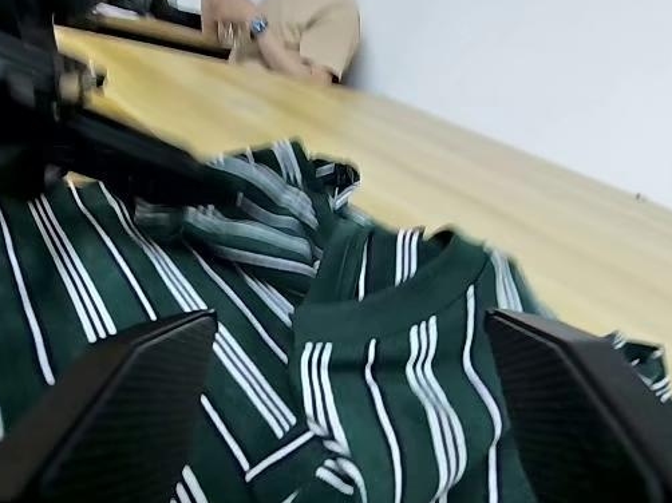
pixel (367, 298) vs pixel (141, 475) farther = Pixel (367, 298)
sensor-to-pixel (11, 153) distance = 19.6 centimeters
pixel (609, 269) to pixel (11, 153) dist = 41.8 centimeters
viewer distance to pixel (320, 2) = 100.3 centimeters
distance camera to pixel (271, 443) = 13.9 centimeters
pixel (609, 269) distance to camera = 34.3 centimeters
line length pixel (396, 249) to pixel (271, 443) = 11.1 centimeters
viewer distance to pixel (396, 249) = 20.9 centimeters
